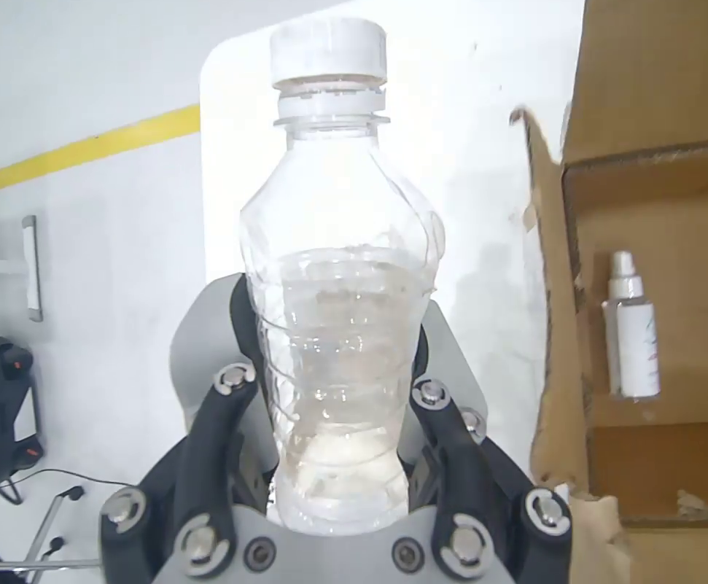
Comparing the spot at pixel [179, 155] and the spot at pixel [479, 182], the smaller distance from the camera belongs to the spot at pixel [479, 182].
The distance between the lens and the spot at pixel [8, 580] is 965 millimetres.
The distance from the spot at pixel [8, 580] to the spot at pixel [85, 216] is 1358 millimetres.
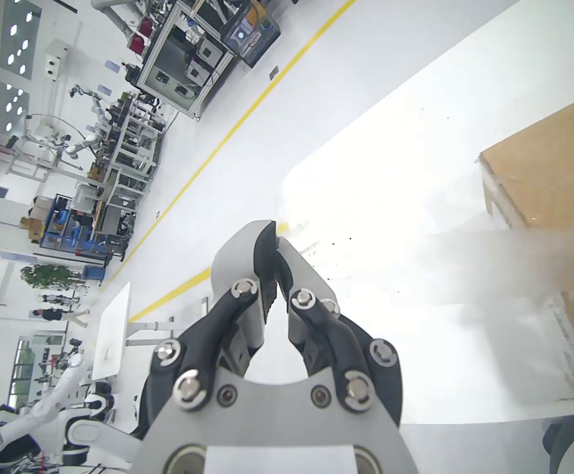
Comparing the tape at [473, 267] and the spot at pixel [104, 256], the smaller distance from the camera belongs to the tape at [473, 267].
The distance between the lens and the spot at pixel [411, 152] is 424 millimetres.
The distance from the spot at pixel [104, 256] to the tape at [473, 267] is 6586 millimetres.
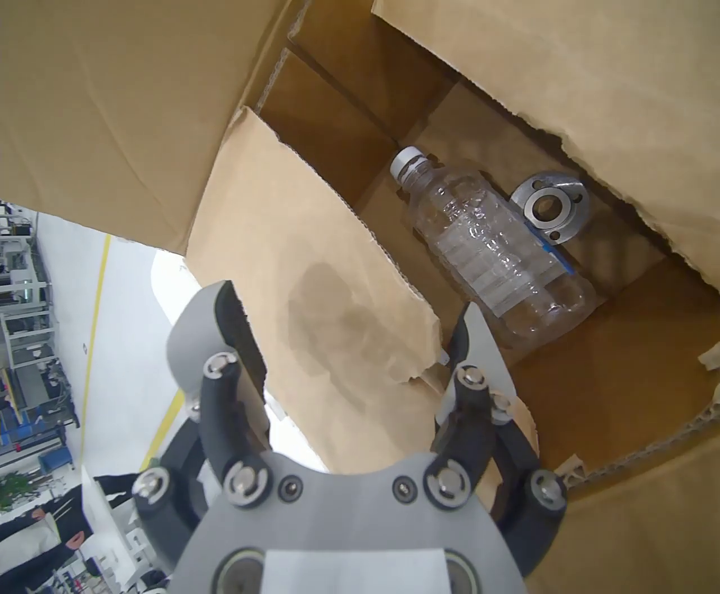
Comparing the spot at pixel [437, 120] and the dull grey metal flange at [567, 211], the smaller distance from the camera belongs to the dull grey metal flange at [567, 211].
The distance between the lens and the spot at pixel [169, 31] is 123 millimetres.
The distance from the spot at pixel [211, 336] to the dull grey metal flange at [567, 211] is 259 millimetres.
